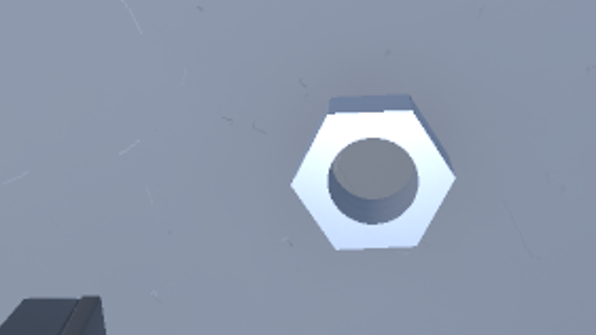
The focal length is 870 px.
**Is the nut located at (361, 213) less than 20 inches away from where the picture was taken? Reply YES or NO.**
YES

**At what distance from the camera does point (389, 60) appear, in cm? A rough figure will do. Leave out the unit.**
20

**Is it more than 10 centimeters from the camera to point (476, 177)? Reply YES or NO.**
YES

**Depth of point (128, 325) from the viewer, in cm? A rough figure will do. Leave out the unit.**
23

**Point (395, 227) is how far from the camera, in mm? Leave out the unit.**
197

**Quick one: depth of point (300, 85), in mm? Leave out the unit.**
206

